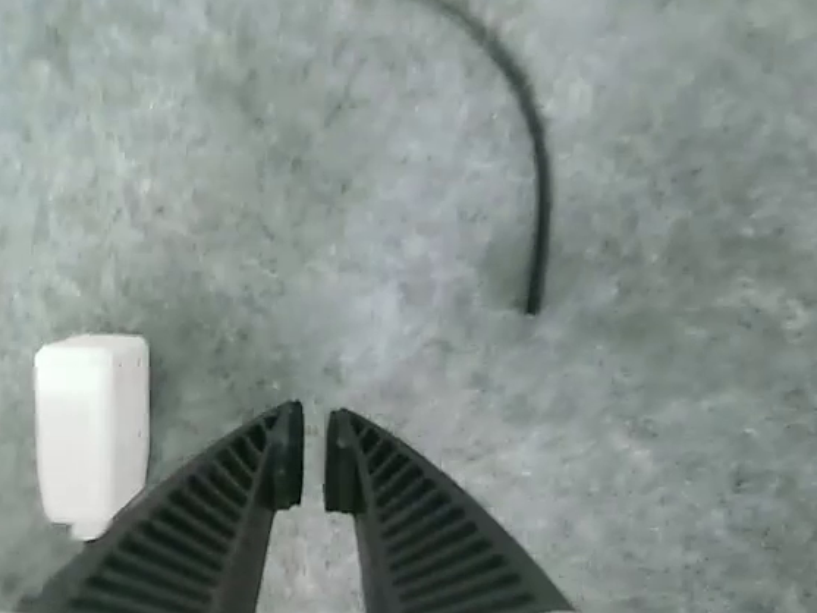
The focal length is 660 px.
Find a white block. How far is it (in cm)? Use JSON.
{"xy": [91, 377], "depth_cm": 17.4}
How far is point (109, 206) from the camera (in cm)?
20.6
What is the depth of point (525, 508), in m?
0.198
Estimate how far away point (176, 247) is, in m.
0.205
